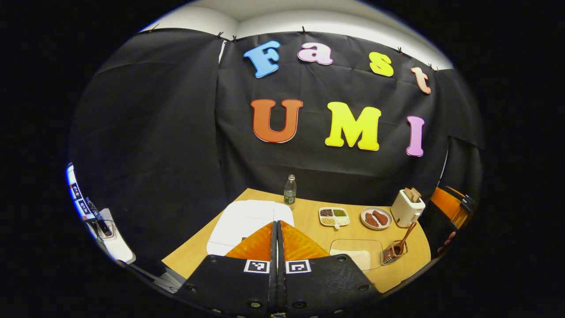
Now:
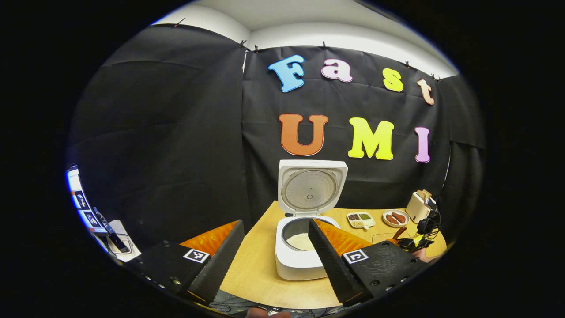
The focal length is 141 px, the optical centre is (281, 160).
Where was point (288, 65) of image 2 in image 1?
[264, 51]
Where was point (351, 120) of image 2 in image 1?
[330, 104]
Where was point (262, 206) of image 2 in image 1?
[236, 194]
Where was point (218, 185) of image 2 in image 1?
[191, 172]
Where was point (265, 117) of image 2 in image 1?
[238, 104]
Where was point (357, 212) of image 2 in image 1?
[332, 207]
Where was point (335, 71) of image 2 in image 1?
[313, 54]
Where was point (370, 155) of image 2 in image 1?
[351, 144]
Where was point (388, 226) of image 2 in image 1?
[365, 227]
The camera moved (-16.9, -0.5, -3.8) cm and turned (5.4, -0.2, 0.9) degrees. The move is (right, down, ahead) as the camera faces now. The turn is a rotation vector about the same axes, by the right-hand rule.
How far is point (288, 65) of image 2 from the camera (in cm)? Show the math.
Match in image 1: (264, 51)
Lens distortion: too large to triangulate
Depth by eye ≈ 76.5 cm
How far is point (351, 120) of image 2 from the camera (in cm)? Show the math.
Match in image 1: (330, 104)
Lens distortion: too large to triangulate
Depth by eye ≈ 76.6 cm
